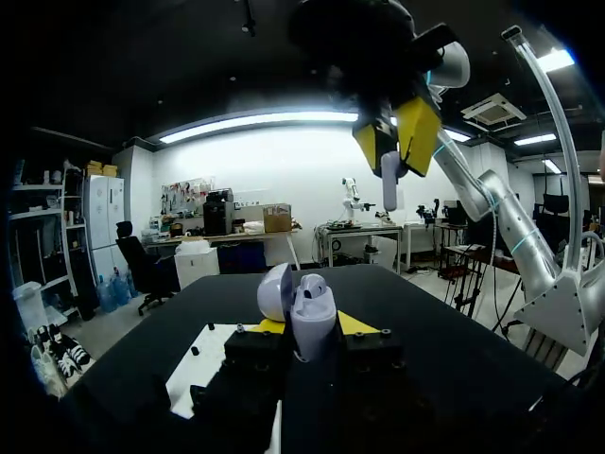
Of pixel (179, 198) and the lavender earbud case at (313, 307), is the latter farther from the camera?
no
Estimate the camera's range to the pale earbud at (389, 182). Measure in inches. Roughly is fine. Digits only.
4
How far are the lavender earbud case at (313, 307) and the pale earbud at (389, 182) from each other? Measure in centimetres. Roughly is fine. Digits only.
8
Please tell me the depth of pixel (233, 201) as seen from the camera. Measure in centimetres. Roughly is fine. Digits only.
295
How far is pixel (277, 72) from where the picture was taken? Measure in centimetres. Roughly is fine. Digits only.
222
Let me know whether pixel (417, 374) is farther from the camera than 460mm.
no
